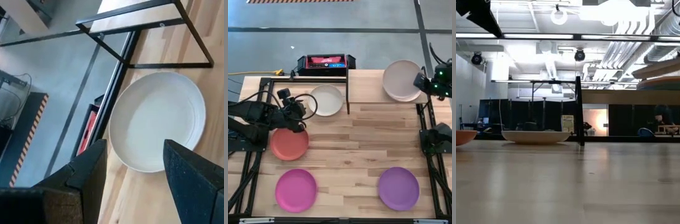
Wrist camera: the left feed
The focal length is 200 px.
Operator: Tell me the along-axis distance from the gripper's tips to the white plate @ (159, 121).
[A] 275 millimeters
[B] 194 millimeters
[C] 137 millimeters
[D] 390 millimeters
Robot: A
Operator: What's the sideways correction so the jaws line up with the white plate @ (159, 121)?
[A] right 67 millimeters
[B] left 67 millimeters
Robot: A
